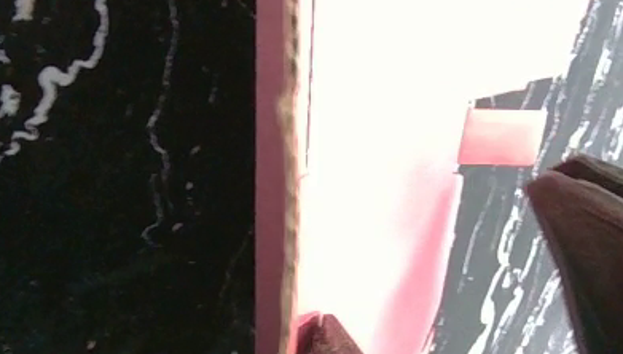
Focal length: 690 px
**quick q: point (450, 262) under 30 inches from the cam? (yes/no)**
Yes

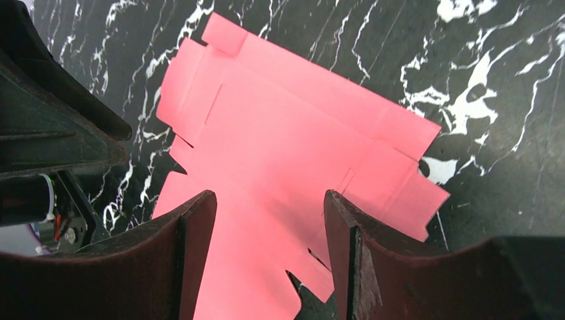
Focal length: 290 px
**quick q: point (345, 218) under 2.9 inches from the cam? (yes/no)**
No

